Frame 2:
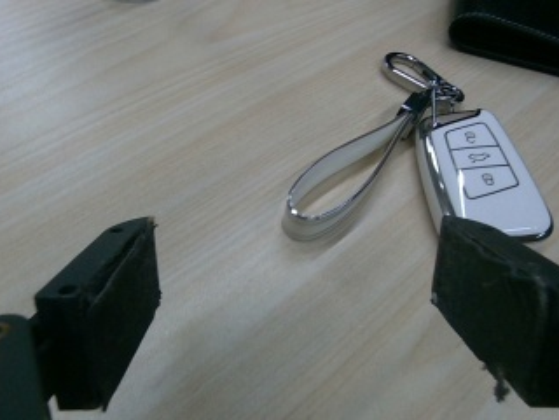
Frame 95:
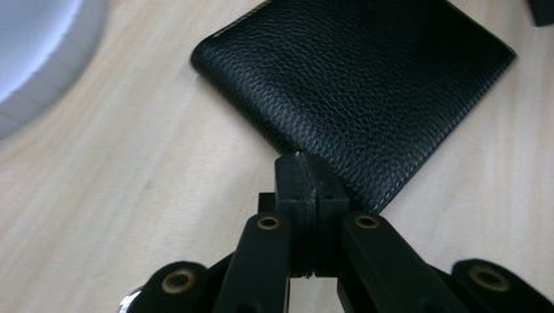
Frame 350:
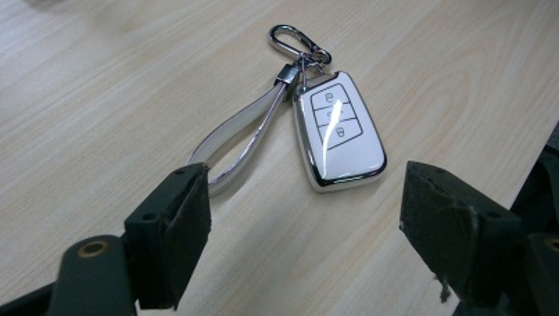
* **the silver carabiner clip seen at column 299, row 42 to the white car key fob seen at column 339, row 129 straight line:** 7.9 cm
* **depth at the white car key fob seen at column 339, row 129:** 15.6 cm
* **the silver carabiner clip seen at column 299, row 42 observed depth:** 20.1 cm
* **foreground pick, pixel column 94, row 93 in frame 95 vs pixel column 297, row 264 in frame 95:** pixel column 297, row 264 in frame 95
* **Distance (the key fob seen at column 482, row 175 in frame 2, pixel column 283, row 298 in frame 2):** 9.1 cm
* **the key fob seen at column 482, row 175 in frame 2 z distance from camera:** 15.0 cm
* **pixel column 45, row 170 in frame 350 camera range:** 15.2 cm
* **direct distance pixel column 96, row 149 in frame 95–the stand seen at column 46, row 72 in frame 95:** 3.7 cm
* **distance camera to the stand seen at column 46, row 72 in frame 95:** 11.6 cm
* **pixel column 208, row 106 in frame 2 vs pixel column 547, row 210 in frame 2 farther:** pixel column 208, row 106 in frame 2
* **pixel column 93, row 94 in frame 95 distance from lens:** 12.8 cm
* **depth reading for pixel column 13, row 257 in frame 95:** 10.8 cm
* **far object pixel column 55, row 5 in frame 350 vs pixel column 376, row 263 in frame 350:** pixel column 55, row 5 in frame 350
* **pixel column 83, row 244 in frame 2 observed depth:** 13.9 cm
